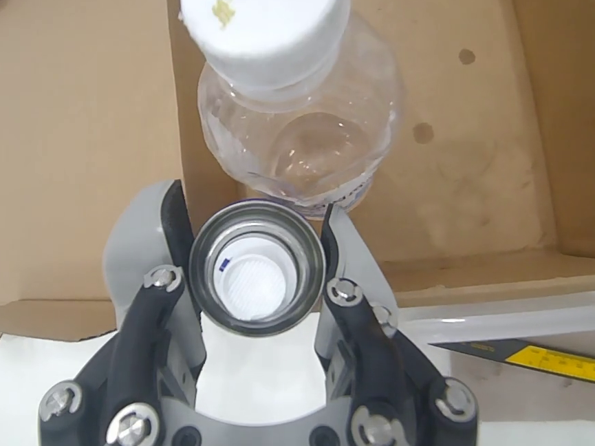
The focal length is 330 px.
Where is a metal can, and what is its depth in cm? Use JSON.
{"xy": [257, 263], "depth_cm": 10.5}
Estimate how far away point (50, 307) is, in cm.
23.2
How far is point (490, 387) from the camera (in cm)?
19.7
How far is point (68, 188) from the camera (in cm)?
23.8
